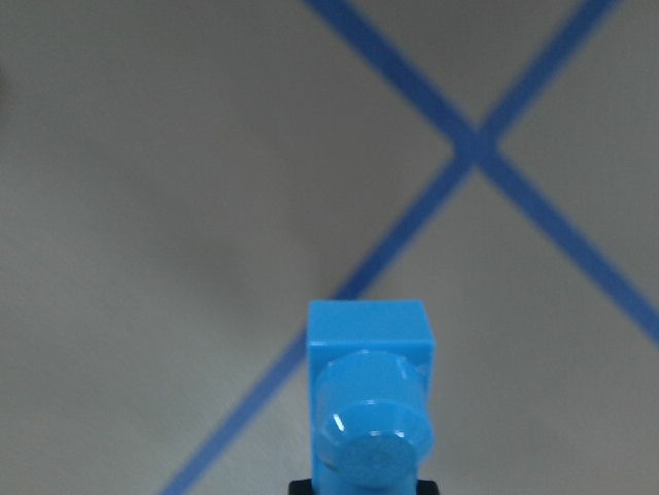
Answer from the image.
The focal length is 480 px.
- Distance from camera to the spot at pixel (542, 37): does it exceed 0.079 m? Reply YES or NO.
- YES
- Which is farther from the spot the photo was taken from, the spot at pixel (108, 30) or the spot at pixel (446, 460)?
- the spot at pixel (446, 460)
- Can you tell how far the spot at pixel (222, 66) is from the camera?
- ~0.174 m
- For my depth test, please say which of the spot at pixel (519, 391) and the spot at pixel (321, 343) is the farther object.
- the spot at pixel (519, 391)
- For this image, determine the depth of the spot at pixel (577, 74).
- ~0.178 m
- Quick check: how far is the spot at pixel (577, 74) from the spot at pixel (446, 460)?
- ~0.178 m
- Estimate the real-world distance between the spot at pixel (108, 30) and the spot at pixel (321, 343).
- ~0.131 m
- Please estimate how far the spot at pixel (222, 66) lies from the spot at pixel (519, 391).
- ~0.187 m
